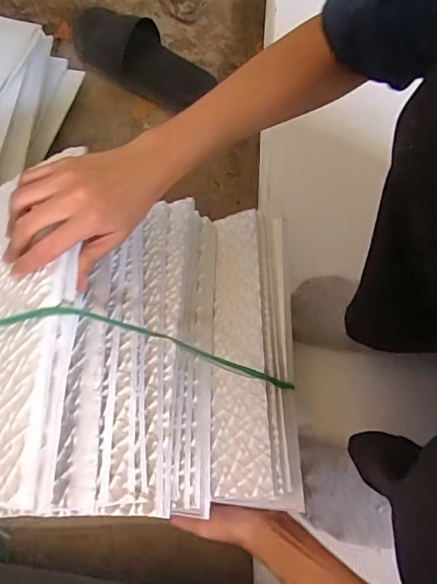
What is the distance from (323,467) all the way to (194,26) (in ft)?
2.385

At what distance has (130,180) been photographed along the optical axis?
1.104 feet

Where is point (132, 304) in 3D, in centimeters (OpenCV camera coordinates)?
(-7.6, 0.7, 38.1)

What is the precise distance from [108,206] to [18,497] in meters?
0.194

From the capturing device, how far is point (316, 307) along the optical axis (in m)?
0.587

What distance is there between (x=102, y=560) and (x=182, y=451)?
0.190 m

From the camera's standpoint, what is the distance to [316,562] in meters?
0.416

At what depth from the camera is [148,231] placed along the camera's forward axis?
1.453ft

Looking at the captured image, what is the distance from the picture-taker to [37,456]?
27.0 centimetres

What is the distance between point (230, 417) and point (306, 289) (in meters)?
0.231

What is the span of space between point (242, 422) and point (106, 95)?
547 millimetres

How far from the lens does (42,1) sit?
0.720 metres

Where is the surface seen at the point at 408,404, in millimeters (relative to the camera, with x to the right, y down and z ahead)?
(191, 111, 561)

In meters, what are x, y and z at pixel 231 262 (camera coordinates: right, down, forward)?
(0.006, -0.036, 0.487)

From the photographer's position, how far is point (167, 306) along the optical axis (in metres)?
0.410

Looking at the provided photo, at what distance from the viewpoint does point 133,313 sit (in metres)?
0.379

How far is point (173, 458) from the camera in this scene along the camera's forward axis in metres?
0.385

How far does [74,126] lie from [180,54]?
0.770 feet
